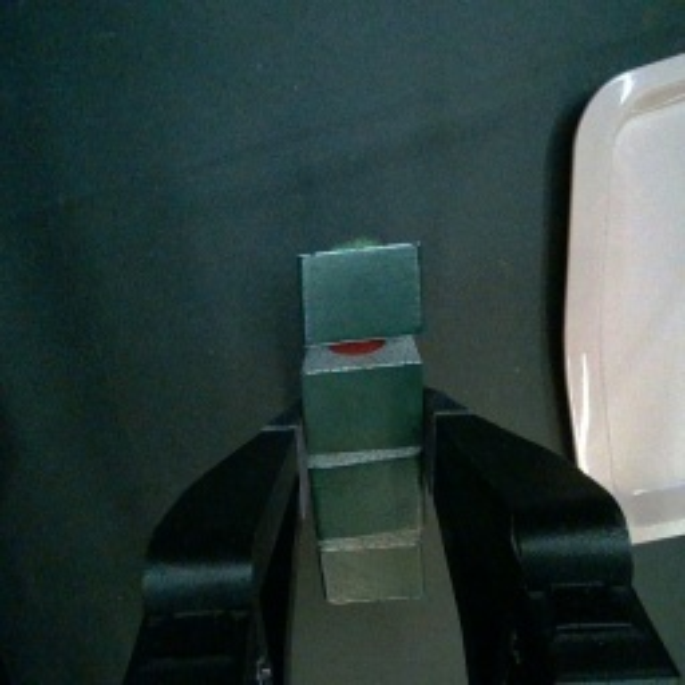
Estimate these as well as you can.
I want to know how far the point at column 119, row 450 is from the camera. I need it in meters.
The camera is 0.188 m from the point at column 119, row 450.
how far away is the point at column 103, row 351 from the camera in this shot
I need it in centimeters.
Roughly 17.8 cm from the viewpoint.
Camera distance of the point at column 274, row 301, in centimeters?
17.3 cm or so.
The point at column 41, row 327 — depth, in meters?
The depth is 0.176 m.
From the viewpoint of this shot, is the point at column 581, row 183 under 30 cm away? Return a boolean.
True
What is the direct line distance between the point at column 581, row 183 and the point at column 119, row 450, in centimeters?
Roughly 20.9 cm.
